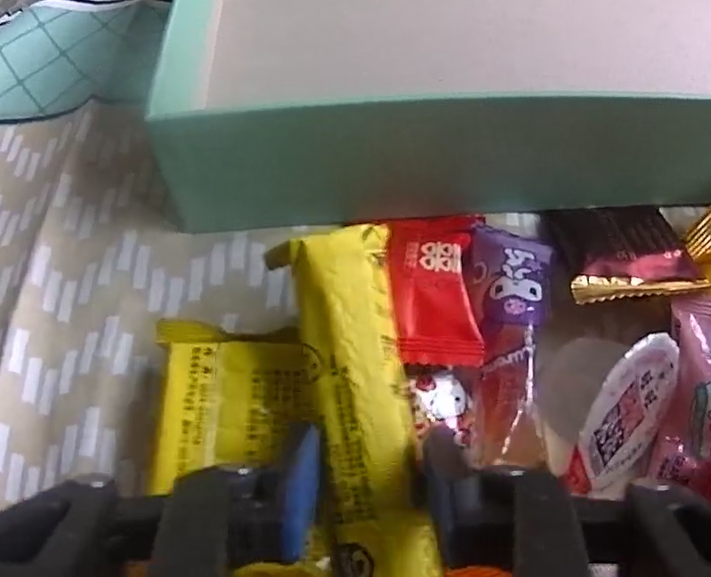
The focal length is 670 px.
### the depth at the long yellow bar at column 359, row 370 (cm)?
15.7 centimetres

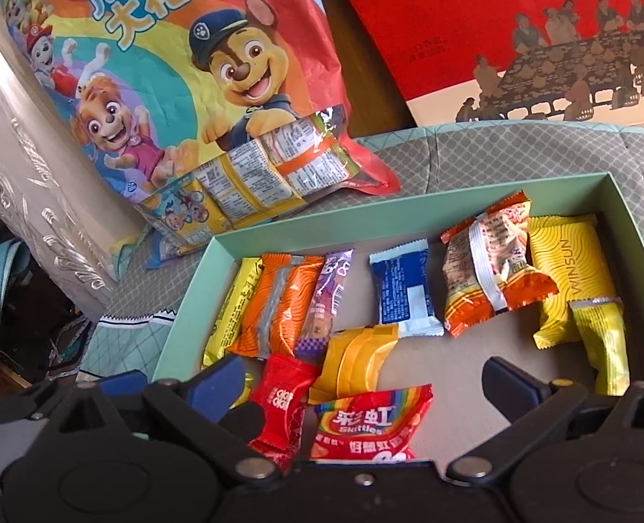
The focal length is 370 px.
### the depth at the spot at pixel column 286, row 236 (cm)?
36.0 centimetres

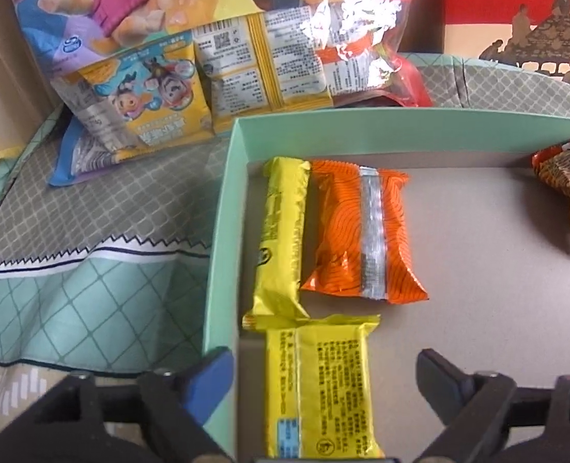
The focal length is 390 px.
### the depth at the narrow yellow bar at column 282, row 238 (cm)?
22.9 centimetres

